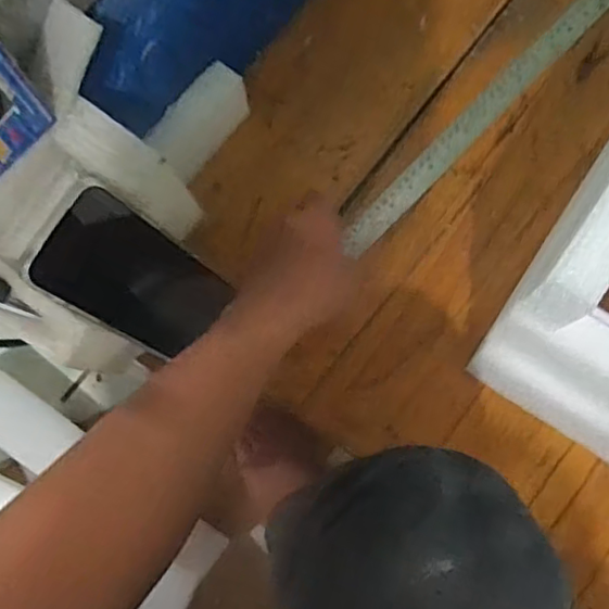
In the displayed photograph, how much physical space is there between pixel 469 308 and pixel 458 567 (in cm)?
33.6

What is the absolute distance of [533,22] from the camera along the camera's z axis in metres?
0.644

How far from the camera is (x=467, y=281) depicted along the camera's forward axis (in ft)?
1.917

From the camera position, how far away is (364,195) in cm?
61.1

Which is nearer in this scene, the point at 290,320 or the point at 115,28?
the point at 290,320

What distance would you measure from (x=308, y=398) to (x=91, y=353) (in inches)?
7.42

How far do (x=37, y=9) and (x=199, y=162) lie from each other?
21.1 centimetres

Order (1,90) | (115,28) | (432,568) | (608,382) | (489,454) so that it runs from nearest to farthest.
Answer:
1. (432,568)
2. (1,90)
3. (608,382)
4. (115,28)
5. (489,454)

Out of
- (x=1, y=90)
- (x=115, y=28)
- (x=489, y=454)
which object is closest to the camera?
(x=1, y=90)

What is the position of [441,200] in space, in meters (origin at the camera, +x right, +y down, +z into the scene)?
(0.128, -0.096, 0.606)

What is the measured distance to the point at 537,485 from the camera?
0.534m

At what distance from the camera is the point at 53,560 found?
12.00 inches

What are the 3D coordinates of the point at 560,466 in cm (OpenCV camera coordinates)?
(22.2, 14.0, 53.8)

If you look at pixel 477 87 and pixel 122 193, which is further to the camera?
pixel 477 87

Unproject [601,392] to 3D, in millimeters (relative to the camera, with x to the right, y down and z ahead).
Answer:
(206, 61, 433)

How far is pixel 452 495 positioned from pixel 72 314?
284 mm

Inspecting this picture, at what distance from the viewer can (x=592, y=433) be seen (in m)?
0.453

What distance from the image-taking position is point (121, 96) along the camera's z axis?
0.525 meters

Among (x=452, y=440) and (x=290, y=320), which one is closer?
(x=290, y=320)

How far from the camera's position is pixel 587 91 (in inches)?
24.58

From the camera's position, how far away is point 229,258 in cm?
61.2

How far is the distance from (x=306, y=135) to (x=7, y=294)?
30.7 cm

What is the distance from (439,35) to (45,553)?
0.571 m
